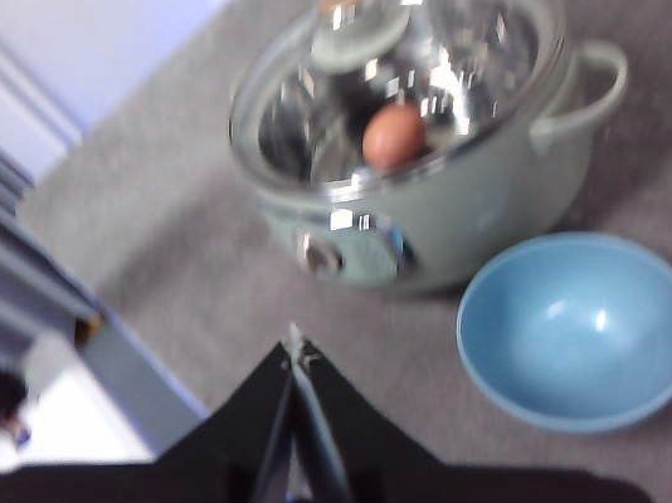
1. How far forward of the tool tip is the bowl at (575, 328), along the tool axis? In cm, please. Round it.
Roughly 20 cm.
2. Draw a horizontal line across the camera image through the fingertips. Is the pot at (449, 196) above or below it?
Above.
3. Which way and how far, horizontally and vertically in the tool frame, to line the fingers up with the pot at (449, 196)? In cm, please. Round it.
Right 9 cm; down 2 cm.
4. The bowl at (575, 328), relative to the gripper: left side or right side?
Right.
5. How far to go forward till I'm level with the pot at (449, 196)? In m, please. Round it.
Roughly 0.20 m.
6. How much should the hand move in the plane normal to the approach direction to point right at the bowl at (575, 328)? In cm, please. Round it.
Right 17 cm; down 11 cm.
